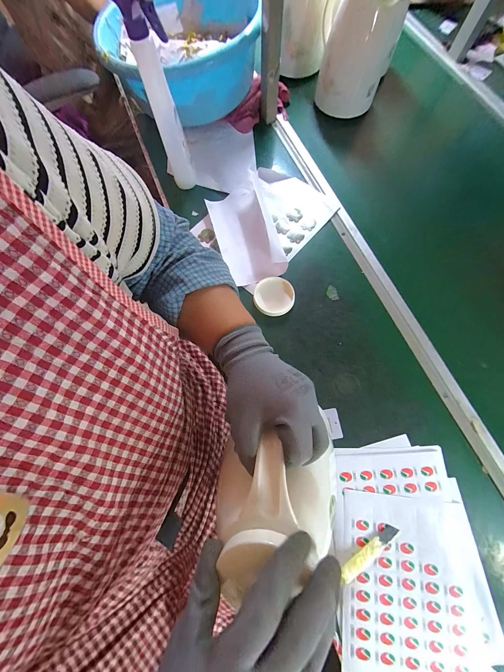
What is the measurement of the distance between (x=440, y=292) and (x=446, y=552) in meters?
0.739

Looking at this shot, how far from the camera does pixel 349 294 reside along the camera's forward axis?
49.9 cm

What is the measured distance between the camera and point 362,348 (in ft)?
1.540

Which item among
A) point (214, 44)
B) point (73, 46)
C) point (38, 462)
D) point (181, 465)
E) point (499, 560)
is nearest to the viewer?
point (38, 462)

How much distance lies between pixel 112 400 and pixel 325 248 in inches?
19.42

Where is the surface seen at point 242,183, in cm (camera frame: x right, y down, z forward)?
(-2.2, -34.6, 56.3)

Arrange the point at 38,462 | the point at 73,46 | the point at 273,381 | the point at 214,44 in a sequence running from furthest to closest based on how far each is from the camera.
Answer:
the point at 73,46 → the point at 214,44 → the point at 273,381 → the point at 38,462

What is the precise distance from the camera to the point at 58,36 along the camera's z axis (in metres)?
0.652

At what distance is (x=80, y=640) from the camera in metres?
0.308

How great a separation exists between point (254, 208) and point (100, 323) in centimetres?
43.9

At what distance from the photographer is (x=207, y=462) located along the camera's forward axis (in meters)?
0.353

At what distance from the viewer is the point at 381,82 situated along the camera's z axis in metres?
0.636

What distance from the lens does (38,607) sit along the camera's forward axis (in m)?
0.157

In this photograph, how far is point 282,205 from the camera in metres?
0.549

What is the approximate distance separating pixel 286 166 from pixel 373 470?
2.094ft

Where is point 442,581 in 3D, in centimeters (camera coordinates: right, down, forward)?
(27.9, 35.8, 36.4)

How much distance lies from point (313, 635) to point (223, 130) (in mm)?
810

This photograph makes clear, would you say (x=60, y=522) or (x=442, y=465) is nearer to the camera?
(x=60, y=522)

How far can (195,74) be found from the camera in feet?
1.511

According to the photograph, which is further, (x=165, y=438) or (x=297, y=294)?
(x=297, y=294)

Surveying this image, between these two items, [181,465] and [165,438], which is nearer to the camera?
[165,438]

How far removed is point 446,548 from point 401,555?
6.9 cm

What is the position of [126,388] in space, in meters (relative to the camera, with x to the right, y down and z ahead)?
(-0.099, 0.042, 0.197)
